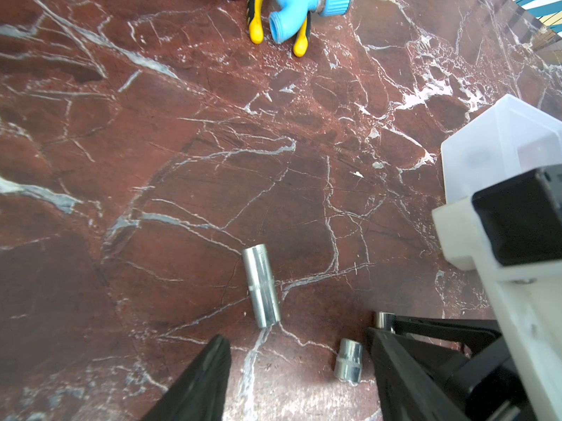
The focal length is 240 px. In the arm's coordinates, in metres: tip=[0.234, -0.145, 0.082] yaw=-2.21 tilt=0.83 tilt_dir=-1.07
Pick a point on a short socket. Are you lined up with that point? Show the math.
Short socket: at (348, 361)
Spot straight below the gripper: (262, 320)
Offset right in the image ≈ 0.061 m
Offset up in the image ≈ -0.028 m
Image right, in the arm's axes = (cos(yaw), sin(yaw)) = (cos(-2.21), sin(-2.21)) = (-0.597, -0.803)
Image up, in the arm's axes = (-sin(yaw), cos(yaw)) = (0.803, -0.597)
Move = offset right * image right + offset up * image up = 0.061 * (-0.597, -0.803) + (-0.028) * (0.803, -0.597) = (-0.059, -0.032) m
Target = tip + move = (0.234, -0.145) + (-0.059, -0.032) = (0.175, -0.177) m
Distance to move = sqrt((-0.059)^2 + (-0.032)^2) = 0.067 m
Lined up (within 0.02 m)? 0.067 >= 0.02, so no
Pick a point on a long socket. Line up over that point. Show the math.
Long socket: at (261, 286)
Spot straight below the gripper: (262, 320)
Offset right in the image ≈ -0.002 m
Offset up in the image ≈ 0.019 m
Image right, in the arm's axes = (cos(yaw), sin(yaw)) = (cos(-2.21), sin(-2.21)) = (-0.597, -0.803)
Image up, in the arm's axes = (-sin(yaw), cos(yaw)) = (0.803, -0.597)
Move = offset right * image right + offset up * image up = -0.002 * (-0.597, -0.803) + 0.019 * (0.803, -0.597) = (0.016, -0.010) m
Target = tip + move = (0.234, -0.145) + (0.016, -0.010) = (0.250, -0.155) m
Distance to move = sqrt(0.016^2 + (-0.010)^2) = 0.019 m
Lined up to begin with (within 0.02 m)? 0.019 < 0.02, so yes
